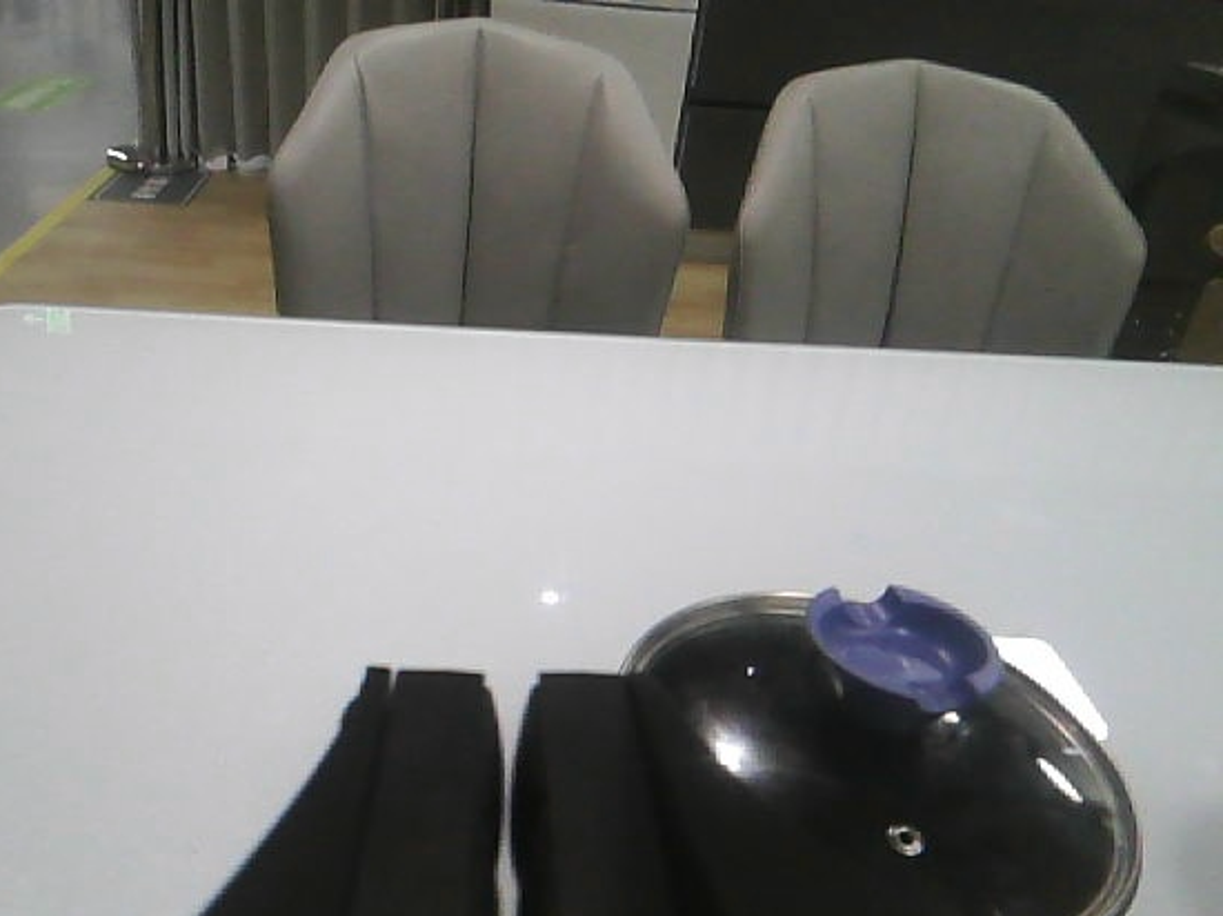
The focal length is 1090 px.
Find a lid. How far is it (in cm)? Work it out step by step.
Position in the image: (992, 810)
Endpoints: (719, 600), (1126, 904)
Apparent size = sqrt((1126 - 719)**2 + (904 - 600)**2) = 508 px
Actual size ~ 17.0 cm
Distance from the camera = focal length * actual size / apparent size = 1090 * 17.0 / 508 = 36.5 cm
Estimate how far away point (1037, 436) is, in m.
0.810
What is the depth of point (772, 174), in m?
1.252
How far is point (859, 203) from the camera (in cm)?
132.4
